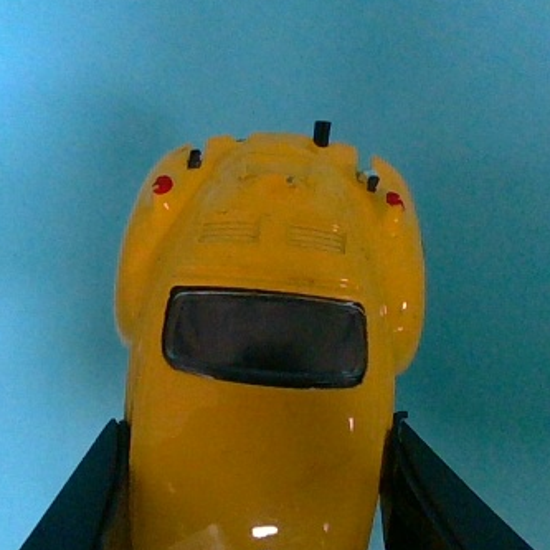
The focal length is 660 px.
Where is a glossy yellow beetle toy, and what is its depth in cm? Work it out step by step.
Location: (263, 380)
Opposite edges: (126, 398), (393, 398)
Size in pixels = 393 - 126 = 267 px
Actual size ≈ 3.4 cm
Depth = focal length × actual size / size in pixels = 660 × 3.4 / 267 = 8.4 cm
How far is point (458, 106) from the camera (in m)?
0.129
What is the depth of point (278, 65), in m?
0.136
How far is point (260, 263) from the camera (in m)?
0.084
